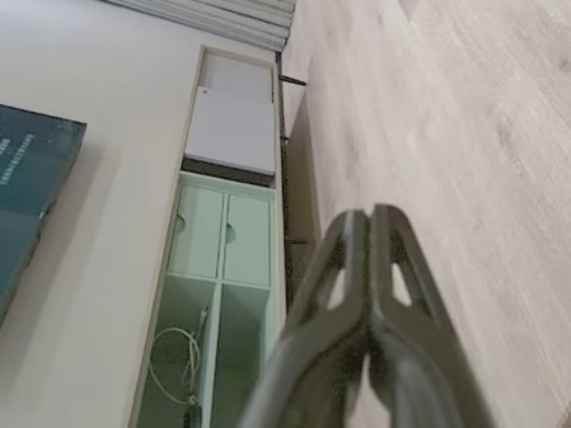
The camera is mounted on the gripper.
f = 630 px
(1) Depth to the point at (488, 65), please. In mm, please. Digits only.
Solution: 1142
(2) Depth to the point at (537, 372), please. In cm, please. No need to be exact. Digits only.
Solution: 87
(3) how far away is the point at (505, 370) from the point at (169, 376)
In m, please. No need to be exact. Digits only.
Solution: 1.08
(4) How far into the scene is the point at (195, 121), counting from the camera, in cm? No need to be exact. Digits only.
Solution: 239
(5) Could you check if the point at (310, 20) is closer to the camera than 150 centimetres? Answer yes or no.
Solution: no
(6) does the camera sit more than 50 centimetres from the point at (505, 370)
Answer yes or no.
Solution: yes
